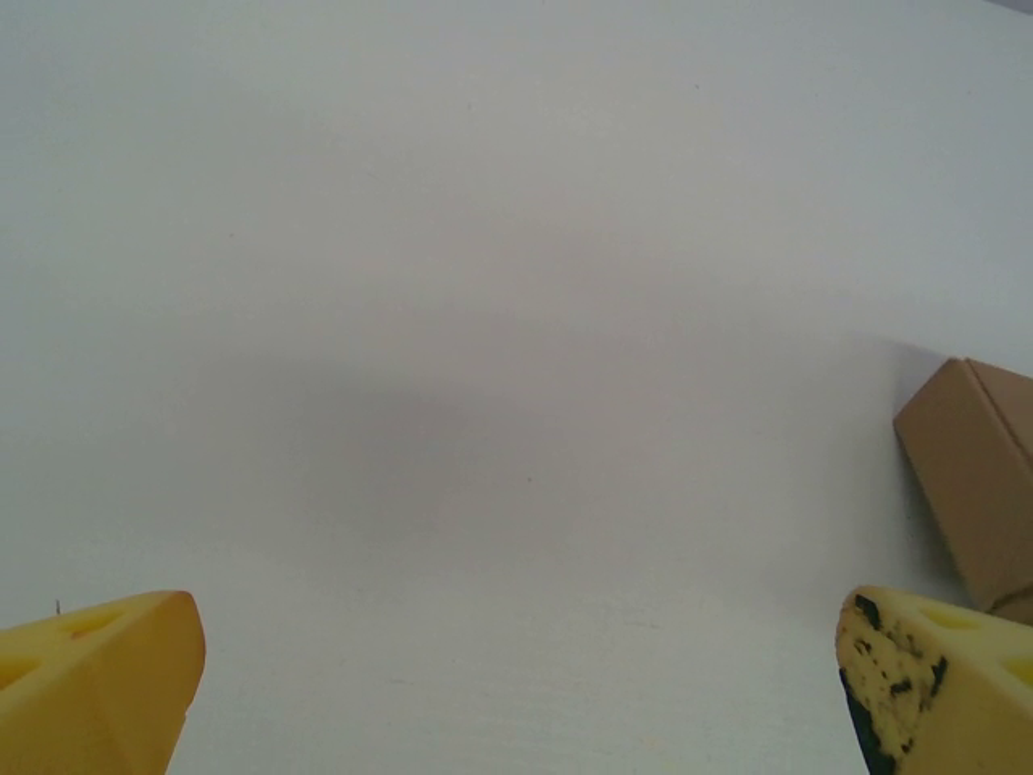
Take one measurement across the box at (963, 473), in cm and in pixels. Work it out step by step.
Physical size ≈ 8.5 cm
Edge pixels: (963, 359), (963, 578)
Size in the image = 578 − 359 = 219 px
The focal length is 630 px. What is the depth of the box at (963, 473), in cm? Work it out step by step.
Distance from the camera = focal length × physical size / size in the image = 630 × 8.5 / 219 = 24.5 cm
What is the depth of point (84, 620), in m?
0.08
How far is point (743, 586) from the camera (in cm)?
24.2
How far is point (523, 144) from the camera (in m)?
0.31
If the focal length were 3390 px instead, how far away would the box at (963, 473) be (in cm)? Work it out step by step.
Distance from the camera = focal length × physical size / size in the image = 3390 × 8.5 / 219 = 131.6 cm
